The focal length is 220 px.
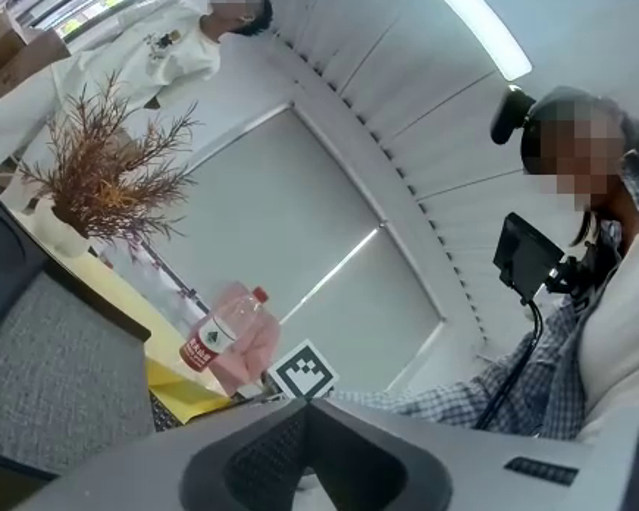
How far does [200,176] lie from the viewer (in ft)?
6.594

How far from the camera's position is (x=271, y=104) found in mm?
2118

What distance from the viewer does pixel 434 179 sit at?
2.150 m

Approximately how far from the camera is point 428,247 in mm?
2603

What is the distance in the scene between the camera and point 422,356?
272.1 centimetres

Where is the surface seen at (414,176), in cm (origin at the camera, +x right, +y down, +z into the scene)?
(103.6, -87.7, 232.6)

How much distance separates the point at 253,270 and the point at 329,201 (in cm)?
112.8

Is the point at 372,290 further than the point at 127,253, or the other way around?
the point at 372,290

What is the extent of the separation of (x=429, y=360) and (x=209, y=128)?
371.5cm

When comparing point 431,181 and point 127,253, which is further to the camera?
point 431,181

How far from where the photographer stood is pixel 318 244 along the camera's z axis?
2.402m

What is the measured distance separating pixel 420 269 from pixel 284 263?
5.410 feet

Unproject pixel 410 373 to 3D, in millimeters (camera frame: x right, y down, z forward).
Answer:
(1247, 1552, 2600)

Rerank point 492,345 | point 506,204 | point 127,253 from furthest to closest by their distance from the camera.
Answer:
point 492,345 → point 506,204 → point 127,253

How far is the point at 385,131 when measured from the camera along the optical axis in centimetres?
220.3

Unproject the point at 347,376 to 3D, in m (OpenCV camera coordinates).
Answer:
(0.350, 1.447, 2.406)

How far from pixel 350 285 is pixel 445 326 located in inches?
66.12

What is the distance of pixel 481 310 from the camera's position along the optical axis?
2732mm

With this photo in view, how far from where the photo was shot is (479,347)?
3.027 m

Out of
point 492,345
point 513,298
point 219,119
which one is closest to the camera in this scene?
point 219,119

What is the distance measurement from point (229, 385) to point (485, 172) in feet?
8.644

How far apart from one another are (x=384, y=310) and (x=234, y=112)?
8.983 feet

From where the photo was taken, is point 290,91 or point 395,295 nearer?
point 290,91
